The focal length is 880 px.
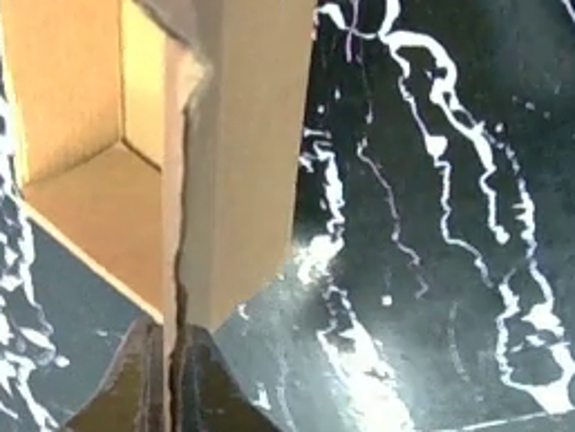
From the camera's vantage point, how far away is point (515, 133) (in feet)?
0.998

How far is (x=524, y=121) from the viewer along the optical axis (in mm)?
303

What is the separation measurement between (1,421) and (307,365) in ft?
0.527

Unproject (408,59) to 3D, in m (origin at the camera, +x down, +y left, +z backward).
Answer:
(-0.054, -0.041, -0.311)

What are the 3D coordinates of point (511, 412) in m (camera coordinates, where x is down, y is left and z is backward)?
(0.071, -0.079, -0.322)

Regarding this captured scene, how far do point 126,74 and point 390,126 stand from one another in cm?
9.5

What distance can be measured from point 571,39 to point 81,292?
217 mm

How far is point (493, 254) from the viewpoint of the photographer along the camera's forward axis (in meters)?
0.314

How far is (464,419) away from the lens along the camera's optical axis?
329 millimetres

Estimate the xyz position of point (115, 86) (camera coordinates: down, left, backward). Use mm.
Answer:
(-44, 58, -291)

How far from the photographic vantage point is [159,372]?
0.117m

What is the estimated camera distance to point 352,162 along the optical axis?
32.5cm

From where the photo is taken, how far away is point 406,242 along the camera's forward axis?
0.323 metres

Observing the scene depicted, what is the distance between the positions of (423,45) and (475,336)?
0.342ft

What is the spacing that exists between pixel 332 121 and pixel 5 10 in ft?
0.398

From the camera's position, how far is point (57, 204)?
12.08 inches

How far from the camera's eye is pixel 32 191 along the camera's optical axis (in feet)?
1.012

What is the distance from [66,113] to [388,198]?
11.8 cm
